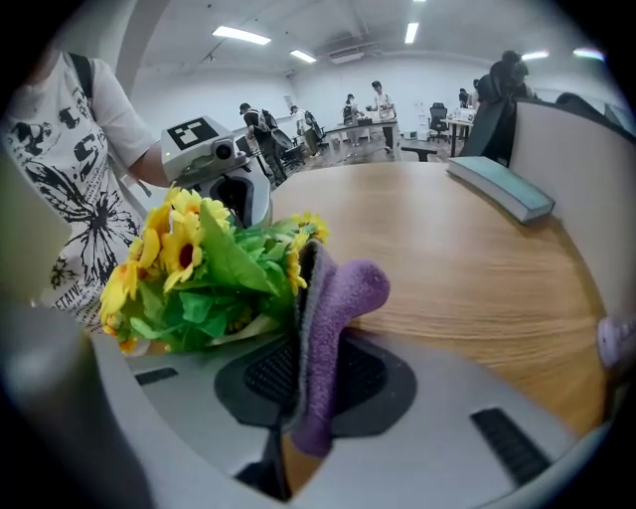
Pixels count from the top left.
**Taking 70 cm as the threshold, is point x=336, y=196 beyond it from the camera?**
no

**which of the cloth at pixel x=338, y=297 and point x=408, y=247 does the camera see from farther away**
point x=408, y=247

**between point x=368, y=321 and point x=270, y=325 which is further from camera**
point x=368, y=321

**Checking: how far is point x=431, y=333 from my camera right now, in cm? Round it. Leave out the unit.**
11

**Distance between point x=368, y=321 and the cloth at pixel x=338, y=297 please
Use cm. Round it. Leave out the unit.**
8

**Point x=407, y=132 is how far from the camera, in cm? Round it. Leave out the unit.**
338

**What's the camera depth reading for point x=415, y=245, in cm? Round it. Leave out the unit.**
19

